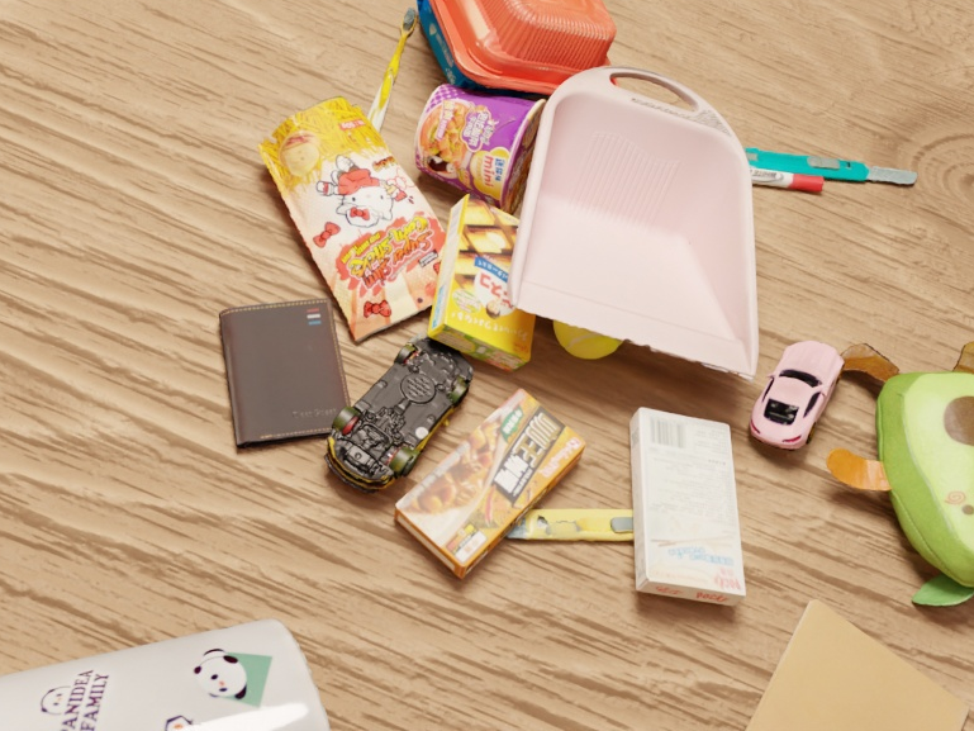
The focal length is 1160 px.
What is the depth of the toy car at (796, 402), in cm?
102.3
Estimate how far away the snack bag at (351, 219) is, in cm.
103.2
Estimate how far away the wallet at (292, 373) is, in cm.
95.9
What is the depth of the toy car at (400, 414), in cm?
94.6
